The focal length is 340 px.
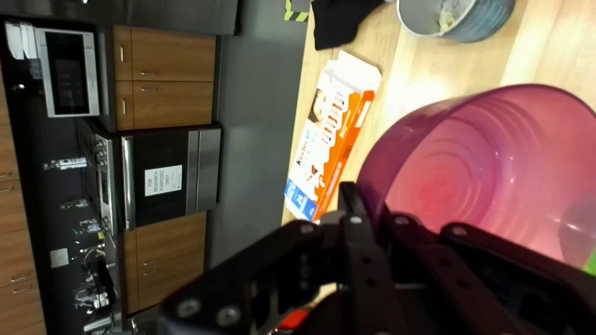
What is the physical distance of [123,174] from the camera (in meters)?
2.603

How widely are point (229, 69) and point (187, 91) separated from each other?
415mm

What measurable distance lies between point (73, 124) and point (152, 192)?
0.828 metres

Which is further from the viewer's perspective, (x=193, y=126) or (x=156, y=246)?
(x=156, y=246)

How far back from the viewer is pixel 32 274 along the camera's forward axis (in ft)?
9.579

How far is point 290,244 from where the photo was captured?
10.9 cm

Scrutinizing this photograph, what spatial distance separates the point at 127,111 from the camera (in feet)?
8.334

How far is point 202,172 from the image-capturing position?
3.212m

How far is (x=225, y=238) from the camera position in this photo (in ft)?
11.766

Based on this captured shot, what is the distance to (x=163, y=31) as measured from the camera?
2481 mm

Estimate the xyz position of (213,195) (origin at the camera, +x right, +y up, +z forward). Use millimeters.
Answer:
(-855, -277, 3450)

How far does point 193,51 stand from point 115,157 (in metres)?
1.008

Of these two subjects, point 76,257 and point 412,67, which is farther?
point 76,257

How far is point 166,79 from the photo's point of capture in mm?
2640

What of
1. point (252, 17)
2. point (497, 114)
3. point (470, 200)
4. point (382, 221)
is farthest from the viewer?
point (252, 17)

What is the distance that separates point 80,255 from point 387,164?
3.939 m

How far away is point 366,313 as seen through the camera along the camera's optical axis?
7.3 centimetres

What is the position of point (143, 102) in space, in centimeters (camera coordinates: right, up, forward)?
(-117.6, 49.4, 258.6)

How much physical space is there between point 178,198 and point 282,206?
3.571 ft

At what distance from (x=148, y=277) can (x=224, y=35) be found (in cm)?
247.1

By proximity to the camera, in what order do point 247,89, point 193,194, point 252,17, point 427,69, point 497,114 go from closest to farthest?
point 497,114 → point 427,69 → point 252,17 → point 247,89 → point 193,194

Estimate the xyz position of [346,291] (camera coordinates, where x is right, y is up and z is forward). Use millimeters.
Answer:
(12, -32, 88)

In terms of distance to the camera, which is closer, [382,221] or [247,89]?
[382,221]
